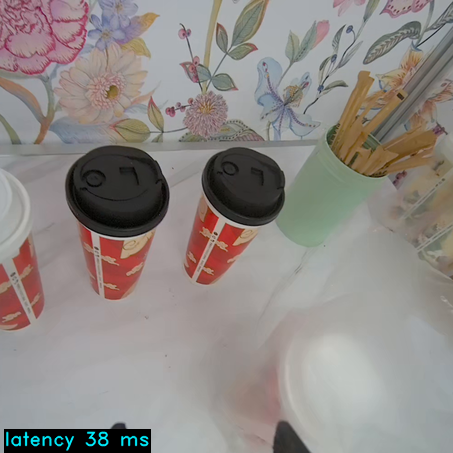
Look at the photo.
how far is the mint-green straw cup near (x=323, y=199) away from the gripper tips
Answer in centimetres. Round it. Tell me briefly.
About 41 cm from the mint-green straw cup near (x=323, y=199).
